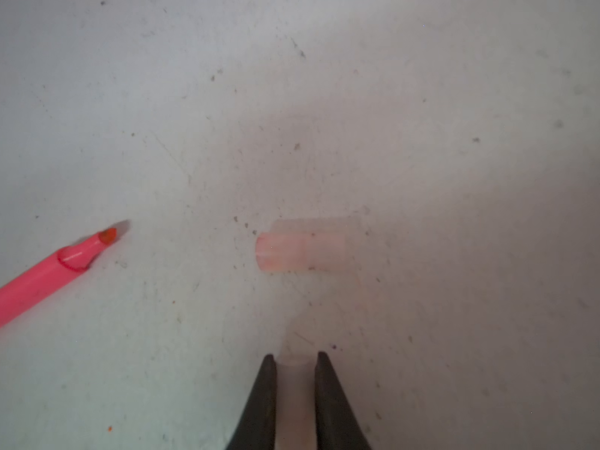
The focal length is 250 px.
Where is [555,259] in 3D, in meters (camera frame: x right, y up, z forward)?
(0.093, -0.012, 0.095)

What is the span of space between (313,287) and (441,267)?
0.168 ft

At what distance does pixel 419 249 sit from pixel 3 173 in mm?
237

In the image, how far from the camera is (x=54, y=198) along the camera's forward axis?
13.7 cm

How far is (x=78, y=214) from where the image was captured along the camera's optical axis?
0.132 meters

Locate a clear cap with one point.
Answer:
(295,389)

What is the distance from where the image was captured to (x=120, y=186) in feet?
0.430

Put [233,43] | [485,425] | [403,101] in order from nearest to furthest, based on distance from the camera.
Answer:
1. [485,425]
2. [403,101]
3. [233,43]

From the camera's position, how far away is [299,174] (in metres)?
0.117

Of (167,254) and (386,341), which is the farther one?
(167,254)

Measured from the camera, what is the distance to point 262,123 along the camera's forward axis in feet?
0.410

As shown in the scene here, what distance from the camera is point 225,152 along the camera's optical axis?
4.92 inches

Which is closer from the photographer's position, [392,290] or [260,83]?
[392,290]

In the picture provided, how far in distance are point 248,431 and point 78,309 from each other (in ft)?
0.375

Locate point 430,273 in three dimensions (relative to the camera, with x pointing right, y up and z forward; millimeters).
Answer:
(51, -18, 101)

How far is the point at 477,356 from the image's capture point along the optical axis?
9.3 centimetres

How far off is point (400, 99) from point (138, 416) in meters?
0.175

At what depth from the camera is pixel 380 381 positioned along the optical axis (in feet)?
0.318
